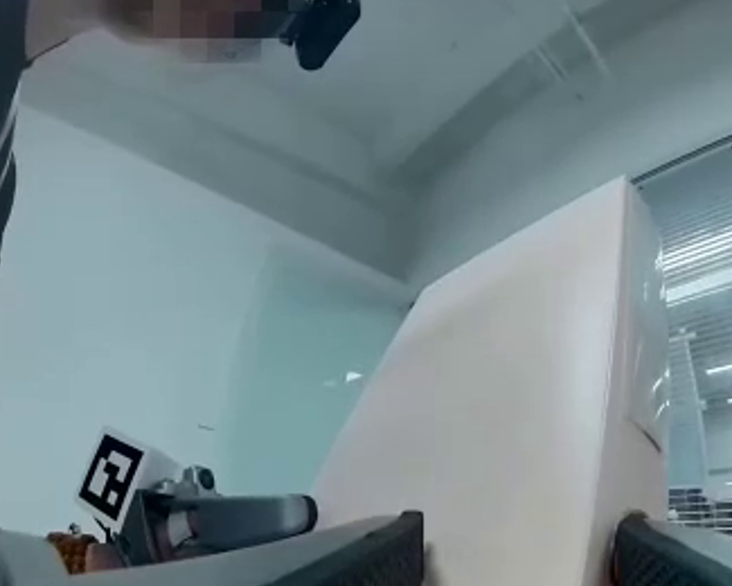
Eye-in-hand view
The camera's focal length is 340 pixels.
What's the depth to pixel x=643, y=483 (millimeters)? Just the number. 70
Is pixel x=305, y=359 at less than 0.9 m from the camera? no
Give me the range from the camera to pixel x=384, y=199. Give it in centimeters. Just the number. 260.0
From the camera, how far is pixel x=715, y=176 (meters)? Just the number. 0.705
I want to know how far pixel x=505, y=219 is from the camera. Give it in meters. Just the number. 1.600
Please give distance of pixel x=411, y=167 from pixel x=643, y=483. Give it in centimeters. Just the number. 270.7
